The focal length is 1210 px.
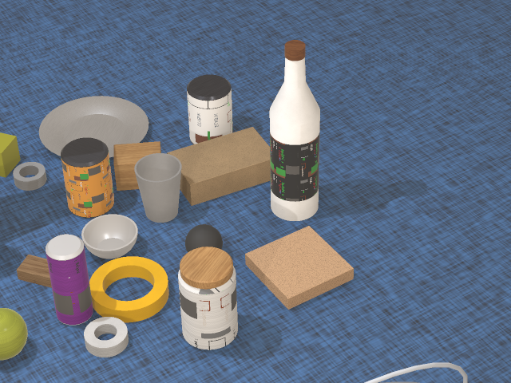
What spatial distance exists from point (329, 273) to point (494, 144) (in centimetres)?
45.2

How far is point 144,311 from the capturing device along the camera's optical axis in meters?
1.739

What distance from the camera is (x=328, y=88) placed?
7.210ft

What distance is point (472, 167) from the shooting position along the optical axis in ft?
6.597

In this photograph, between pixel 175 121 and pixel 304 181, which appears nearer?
pixel 304 181

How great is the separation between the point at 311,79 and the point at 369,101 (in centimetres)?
12.4

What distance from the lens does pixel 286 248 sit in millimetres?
1827

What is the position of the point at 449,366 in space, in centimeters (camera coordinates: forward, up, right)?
(127.6, -18.4, 20.4)

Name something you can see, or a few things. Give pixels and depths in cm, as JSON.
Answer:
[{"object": "plate", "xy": [94, 122], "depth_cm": 212.1}]

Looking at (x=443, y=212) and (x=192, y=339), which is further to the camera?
(x=443, y=212)

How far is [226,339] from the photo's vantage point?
1691mm

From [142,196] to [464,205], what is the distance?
0.510 m

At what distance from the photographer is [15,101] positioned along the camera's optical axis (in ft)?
7.157

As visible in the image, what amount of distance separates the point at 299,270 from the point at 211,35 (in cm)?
71.1

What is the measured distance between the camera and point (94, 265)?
1.840 m

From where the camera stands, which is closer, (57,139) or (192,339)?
(192,339)

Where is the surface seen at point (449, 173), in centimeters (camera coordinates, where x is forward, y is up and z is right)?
(199.9, 3.0, 31.9)

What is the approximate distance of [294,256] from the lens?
181.3 centimetres
